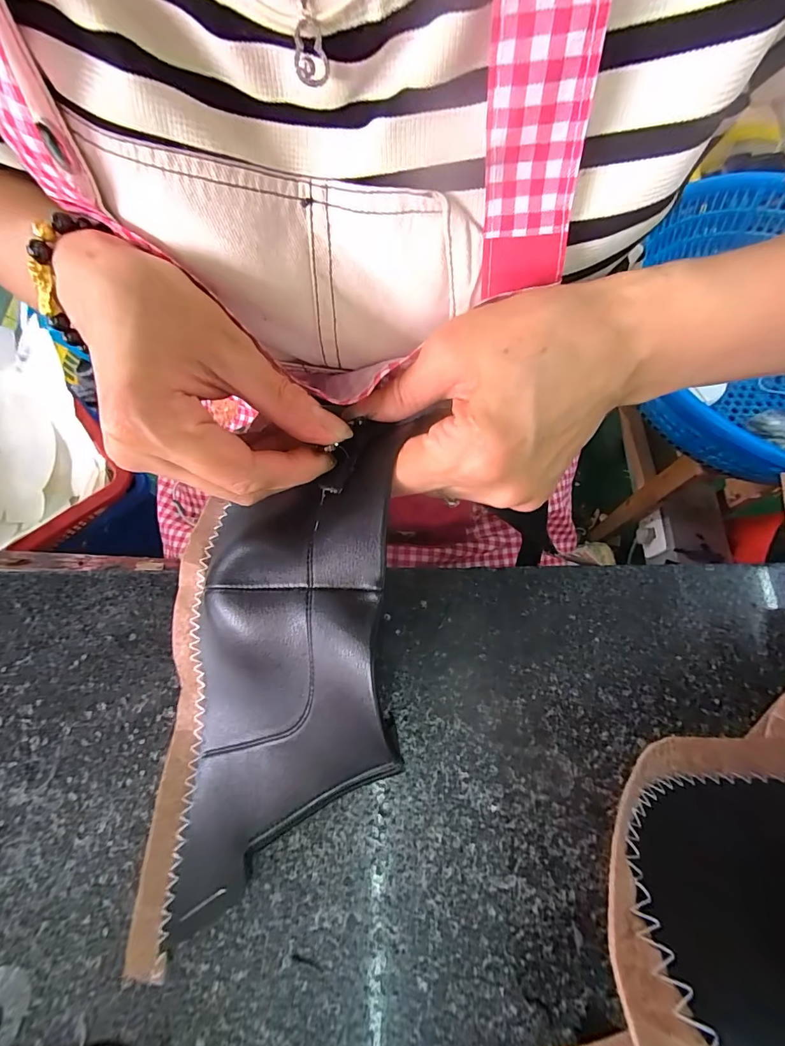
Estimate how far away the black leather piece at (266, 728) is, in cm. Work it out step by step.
Opposite edges: (444, 405), (128, 979)
Actual size ≈ 27.7 cm
Apparent size = √((444 - 128)² + (979 - 405)²) = 655 px
Focal length ≈ 430 px
Distance = focal length × actual size / apparent size = 430 × 27.7 / 655 = 18.2 cm
